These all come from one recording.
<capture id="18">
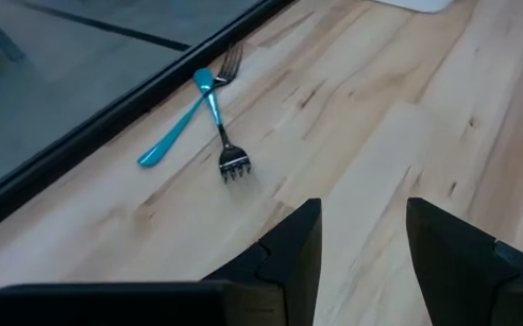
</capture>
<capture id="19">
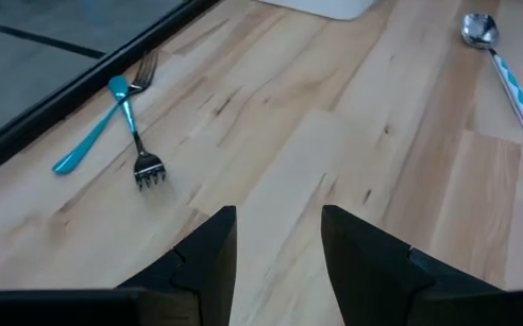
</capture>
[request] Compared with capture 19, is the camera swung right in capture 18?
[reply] no
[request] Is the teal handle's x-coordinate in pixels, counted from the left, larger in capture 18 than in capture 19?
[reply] yes
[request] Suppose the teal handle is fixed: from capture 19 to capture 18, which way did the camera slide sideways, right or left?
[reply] left
